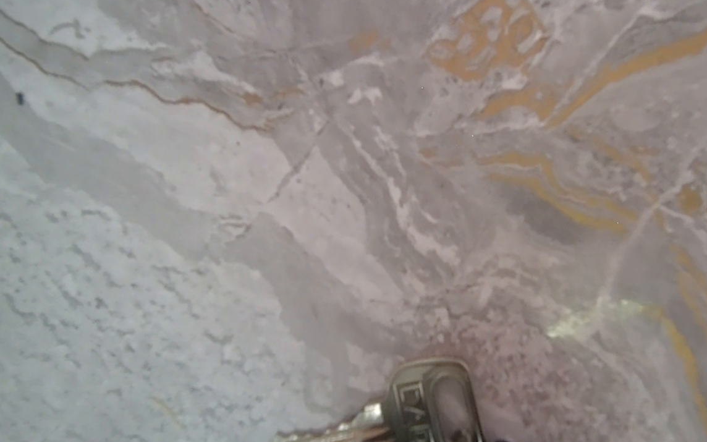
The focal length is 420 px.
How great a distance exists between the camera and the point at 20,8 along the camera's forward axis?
11.5cm

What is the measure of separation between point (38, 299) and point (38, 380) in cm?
1.9

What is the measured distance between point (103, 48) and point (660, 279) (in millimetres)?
137

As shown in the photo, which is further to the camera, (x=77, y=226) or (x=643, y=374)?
(x=77, y=226)

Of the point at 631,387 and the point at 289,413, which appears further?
the point at 289,413

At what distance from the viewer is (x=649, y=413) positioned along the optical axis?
8.3 cm

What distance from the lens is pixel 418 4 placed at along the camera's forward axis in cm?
9.1

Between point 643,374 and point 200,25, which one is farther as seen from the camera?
point 200,25

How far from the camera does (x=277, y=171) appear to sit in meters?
0.10

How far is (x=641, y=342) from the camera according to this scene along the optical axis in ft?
0.27

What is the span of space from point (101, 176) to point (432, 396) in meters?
0.09

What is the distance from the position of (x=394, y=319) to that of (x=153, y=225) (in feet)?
0.20

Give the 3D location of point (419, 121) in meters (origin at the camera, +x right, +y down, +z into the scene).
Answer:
(0.015, -0.021, 0.093)

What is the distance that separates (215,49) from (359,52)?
0.03 metres

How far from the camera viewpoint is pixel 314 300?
10.1 cm

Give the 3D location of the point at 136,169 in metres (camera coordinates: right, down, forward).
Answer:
(-0.050, -0.011, 0.110)

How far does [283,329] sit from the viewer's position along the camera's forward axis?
0.10m

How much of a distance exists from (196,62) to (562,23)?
0.272 feet

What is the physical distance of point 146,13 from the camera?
0.351 feet

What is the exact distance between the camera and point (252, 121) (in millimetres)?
102

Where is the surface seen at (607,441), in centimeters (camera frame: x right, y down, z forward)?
(5.8, 4.7, 8.5)
